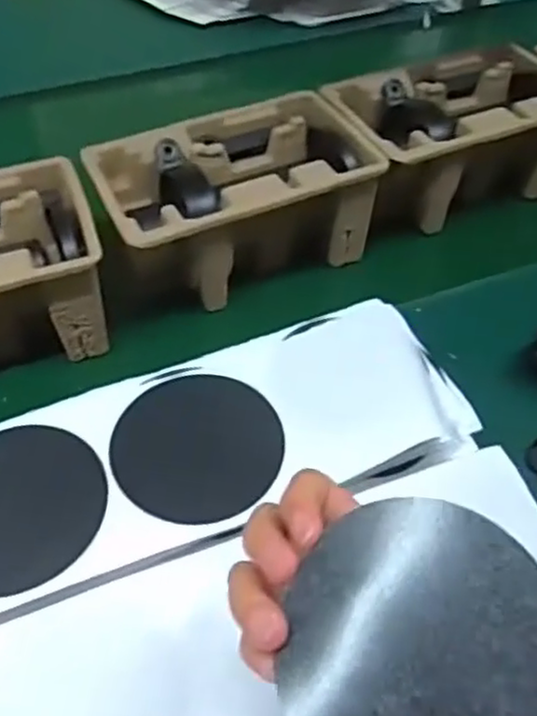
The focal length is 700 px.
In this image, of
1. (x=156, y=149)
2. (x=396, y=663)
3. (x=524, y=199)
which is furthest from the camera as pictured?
(x=524, y=199)

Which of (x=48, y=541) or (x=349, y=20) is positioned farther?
(x=349, y=20)

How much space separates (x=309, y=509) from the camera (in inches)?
10.29

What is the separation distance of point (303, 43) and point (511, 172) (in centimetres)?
49.5

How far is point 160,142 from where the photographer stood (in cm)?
59.7

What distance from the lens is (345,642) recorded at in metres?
0.24

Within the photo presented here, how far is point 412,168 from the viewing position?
612 mm

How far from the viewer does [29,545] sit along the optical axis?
1.164ft

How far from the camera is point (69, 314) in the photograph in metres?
0.53

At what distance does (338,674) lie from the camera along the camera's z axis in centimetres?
23.4

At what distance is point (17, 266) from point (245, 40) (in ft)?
2.19

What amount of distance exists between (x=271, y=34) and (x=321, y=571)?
93.7cm

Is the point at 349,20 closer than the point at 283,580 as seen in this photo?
No

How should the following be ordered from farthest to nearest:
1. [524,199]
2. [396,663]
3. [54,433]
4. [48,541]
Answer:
[524,199], [54,433], [48,541], [396,663]

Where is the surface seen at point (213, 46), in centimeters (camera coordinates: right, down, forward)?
(-8.1, -45.7, 100.6)

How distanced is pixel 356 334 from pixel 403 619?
0.725ft

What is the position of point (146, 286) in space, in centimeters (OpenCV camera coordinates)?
(-10.3, -6.1, 59.3)

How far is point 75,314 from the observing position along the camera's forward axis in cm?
53.5

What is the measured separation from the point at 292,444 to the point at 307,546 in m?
0.14

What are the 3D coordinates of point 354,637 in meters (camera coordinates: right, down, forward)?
(0.029, 0.094, 0.238)

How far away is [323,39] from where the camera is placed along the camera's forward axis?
103.1 cm

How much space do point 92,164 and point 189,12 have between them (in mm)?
559

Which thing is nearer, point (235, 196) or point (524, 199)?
point (235, 196)
